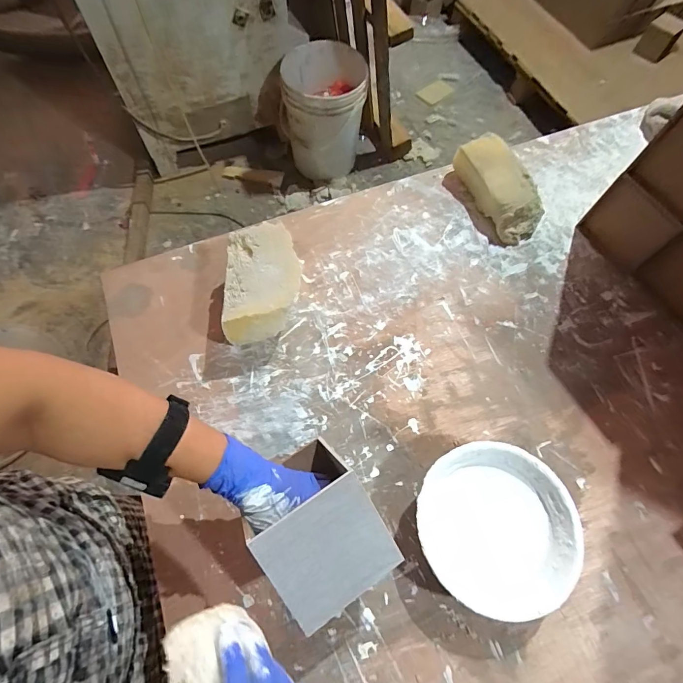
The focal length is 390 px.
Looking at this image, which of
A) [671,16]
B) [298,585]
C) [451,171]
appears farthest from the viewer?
[671,16]

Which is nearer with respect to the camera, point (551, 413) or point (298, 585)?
point (298, 585)

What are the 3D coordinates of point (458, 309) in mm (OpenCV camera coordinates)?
(176, -47, 597)

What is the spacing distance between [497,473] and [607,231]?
1.363 feet

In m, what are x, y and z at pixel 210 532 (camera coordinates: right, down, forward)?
(-0.156, 0.228, 0.453)

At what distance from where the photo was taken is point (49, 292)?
1375mm

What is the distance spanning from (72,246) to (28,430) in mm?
1490

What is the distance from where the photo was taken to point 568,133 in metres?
0.749

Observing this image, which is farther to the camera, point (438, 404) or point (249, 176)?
point (249, 176)

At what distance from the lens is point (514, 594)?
0.408m

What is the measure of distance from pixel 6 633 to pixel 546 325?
0.642 meters

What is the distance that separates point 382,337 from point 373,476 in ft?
0.633

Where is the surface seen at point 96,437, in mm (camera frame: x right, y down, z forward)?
(-199, 78, 307)

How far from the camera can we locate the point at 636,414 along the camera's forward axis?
1.786 feet

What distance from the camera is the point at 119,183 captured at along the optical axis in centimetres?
162.6

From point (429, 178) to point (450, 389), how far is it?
1.240 ft

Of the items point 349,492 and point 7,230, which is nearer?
point 349,492

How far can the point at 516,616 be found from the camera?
39.5 cm

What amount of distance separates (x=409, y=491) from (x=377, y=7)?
148.1 centimetres

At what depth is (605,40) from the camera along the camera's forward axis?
1.827m

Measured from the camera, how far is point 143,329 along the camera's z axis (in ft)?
1.853

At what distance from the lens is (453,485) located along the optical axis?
0.457 m

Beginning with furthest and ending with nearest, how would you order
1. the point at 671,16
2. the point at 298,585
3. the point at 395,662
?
the point at 671,16
the point at 395,662
the point at 298,585
